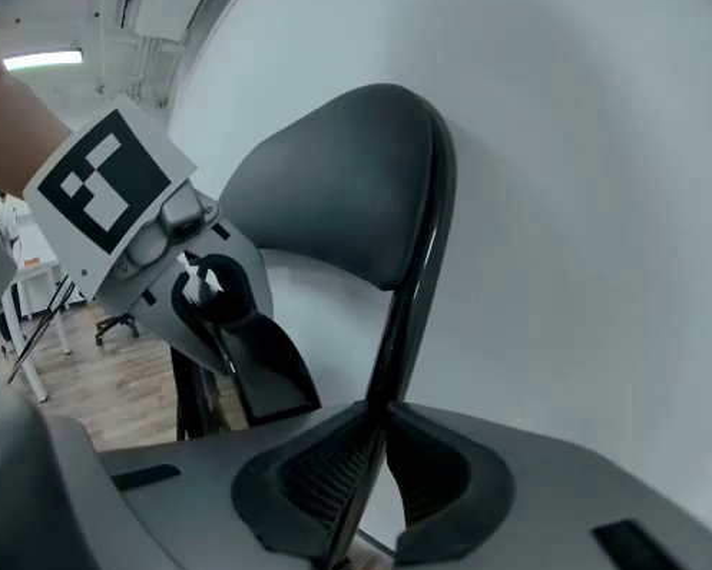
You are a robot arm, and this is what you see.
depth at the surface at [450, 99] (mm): 180
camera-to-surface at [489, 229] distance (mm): 182
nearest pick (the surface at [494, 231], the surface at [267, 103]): surface at [494, 231]
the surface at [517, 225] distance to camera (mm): 166
